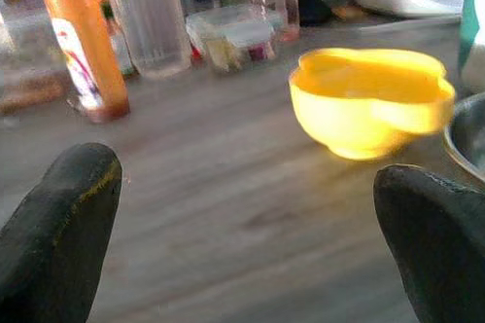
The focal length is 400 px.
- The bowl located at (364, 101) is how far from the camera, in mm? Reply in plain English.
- The camera is separated from the bowl located at (364, 101) by 248 millimeters.
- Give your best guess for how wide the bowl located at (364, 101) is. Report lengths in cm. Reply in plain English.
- The span of the bowl located at (364, 101) from edge to edge is 10.8 centimeters.
